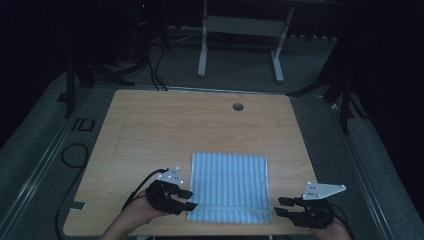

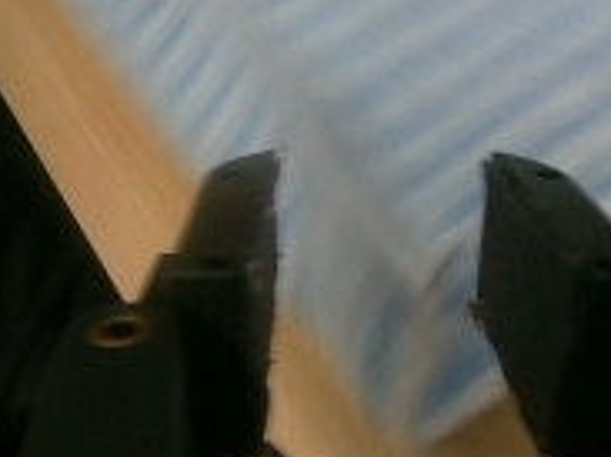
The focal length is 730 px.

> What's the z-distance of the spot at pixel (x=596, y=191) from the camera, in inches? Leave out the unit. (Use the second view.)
8.5
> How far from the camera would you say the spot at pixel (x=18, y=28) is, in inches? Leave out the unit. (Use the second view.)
11.1
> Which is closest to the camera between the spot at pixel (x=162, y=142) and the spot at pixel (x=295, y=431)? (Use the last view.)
spot at pixel (x=295, y=431)
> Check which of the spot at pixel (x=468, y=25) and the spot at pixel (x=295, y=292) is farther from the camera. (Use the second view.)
spot at pixel (x=468, y=25)
